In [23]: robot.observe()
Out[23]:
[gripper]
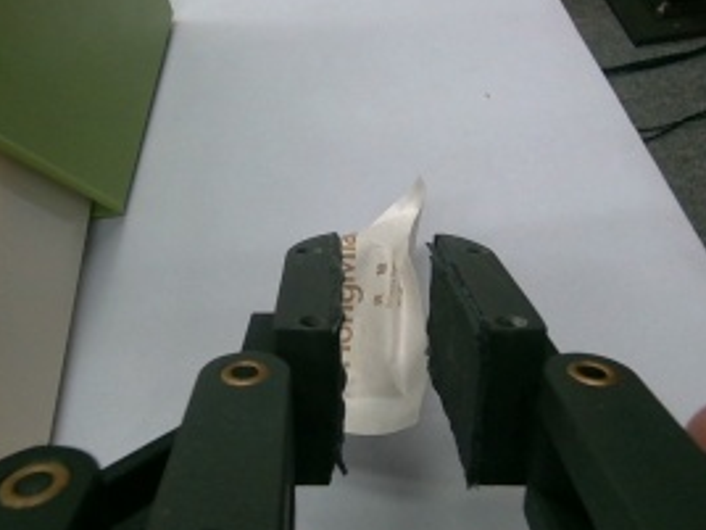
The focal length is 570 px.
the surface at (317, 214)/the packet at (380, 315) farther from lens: surface at (317, 214)
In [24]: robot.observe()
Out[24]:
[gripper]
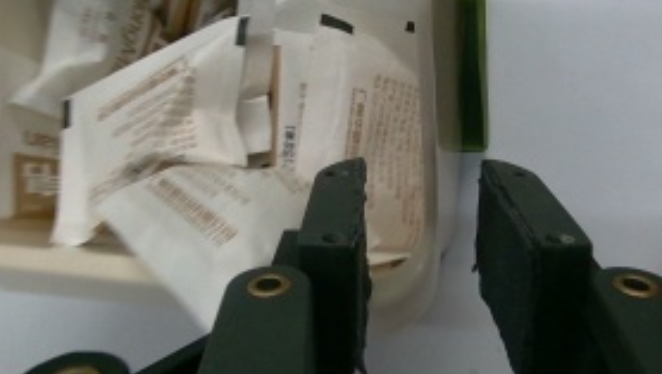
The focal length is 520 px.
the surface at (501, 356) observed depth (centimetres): 14.2
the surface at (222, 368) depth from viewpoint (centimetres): 5.7
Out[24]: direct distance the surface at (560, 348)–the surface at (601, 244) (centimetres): 9.7
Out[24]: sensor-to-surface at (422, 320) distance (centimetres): 15.5
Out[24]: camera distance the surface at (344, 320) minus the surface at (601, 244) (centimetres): -8.1
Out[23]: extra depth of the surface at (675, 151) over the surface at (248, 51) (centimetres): 81.6
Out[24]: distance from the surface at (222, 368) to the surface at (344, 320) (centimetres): 2.3
